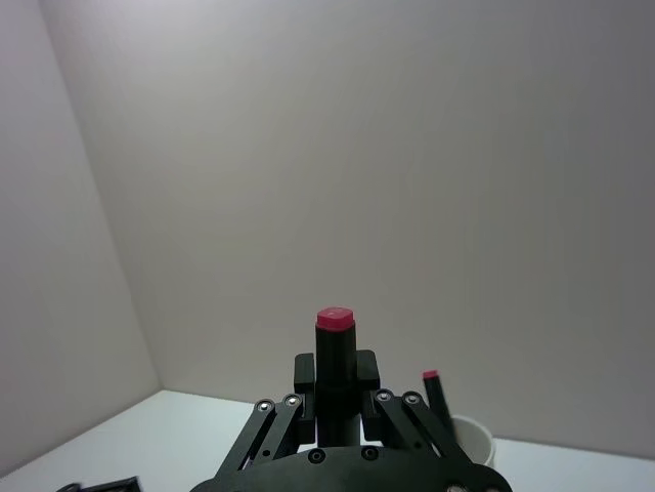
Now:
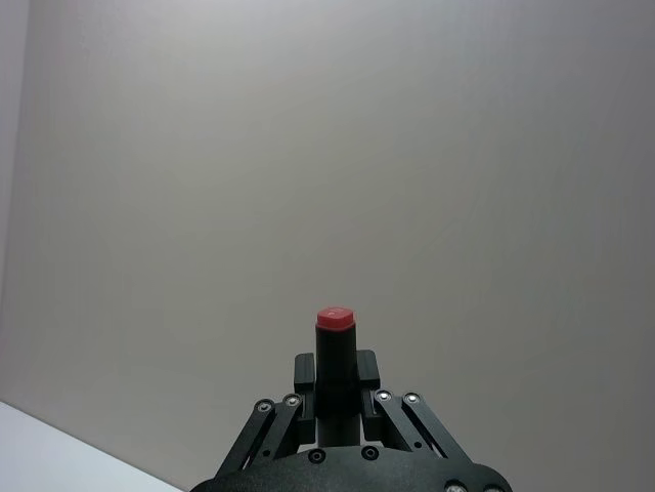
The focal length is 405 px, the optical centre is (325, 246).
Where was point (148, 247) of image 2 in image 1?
[219, 235]
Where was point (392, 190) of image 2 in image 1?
[384, 107]
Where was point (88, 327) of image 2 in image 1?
[202, 315]
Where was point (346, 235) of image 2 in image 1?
[362, 162]
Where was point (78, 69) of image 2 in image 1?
[113, 116]
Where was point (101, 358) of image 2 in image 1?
[220, 334]
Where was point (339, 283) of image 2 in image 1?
[371, 204]
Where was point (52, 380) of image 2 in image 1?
[194, 364]
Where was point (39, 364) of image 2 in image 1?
[180, 355]
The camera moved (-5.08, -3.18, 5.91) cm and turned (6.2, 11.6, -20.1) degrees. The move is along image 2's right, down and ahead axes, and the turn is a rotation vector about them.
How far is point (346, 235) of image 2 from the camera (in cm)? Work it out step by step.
Match in image 1: (362, 162)
Lens distortion: small
Corrected for the turn = (362, 162) rotated by (-6.2, -11.6, 20.1) degrees = (300, 210)
Disparity in x = 300 - 346 = -46 px
Pixels from centre = 300 - 325 = -25 px
Depth = (focal length * move right - pixels from centre * move ahead) / disparity = (405 * (-5.08) - (-25) * 5.91) / (-46) = (-2057.4 - (-147.75)) / (-46) = -1909.65 / (-46) = 41.5 cm
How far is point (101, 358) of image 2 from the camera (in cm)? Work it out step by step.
Match in image 1: (220, 334)
Lens distortion: small
Corrected for the turn = (220, 334) rotated by (-6.2, -11.6, 20.1) degrees = (88, 328)
Disparity in y = 328 - 358 = -30 px
Pixels from centre = 328 - 246 = 82 px
Depth = (focal length * move down - pixels from centre * move ahead) / disparity = (405 * (-3.18) - 82 * 5.91) / (-30) = (-1287.9 - 484.62) / (-30) = -1772.52 / (-30) = 59.1 cm
